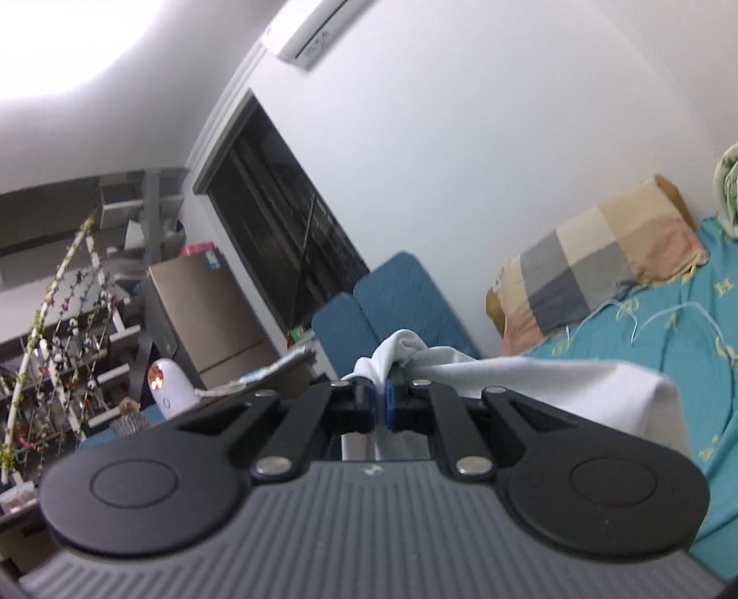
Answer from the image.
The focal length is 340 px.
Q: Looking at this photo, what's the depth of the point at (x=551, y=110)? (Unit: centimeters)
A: 103 cm
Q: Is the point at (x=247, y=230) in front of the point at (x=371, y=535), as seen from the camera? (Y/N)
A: N
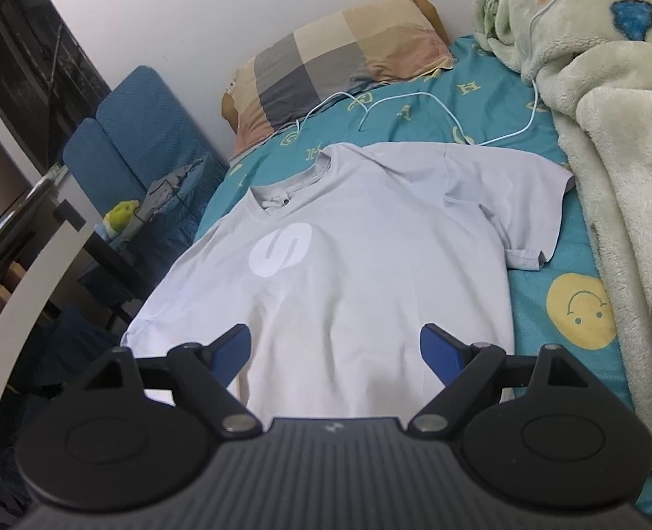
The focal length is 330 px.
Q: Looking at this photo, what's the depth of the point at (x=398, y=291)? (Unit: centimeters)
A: 28 cm
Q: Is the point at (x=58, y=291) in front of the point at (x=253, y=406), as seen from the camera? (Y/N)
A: N
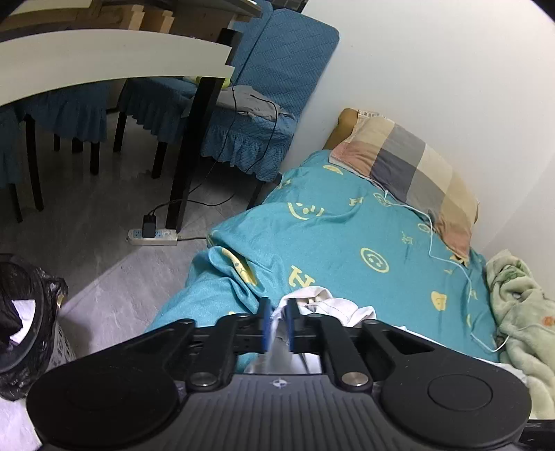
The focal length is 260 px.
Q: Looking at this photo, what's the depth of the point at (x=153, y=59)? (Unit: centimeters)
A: 33 cm
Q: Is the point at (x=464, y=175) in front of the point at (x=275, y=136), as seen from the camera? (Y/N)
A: N
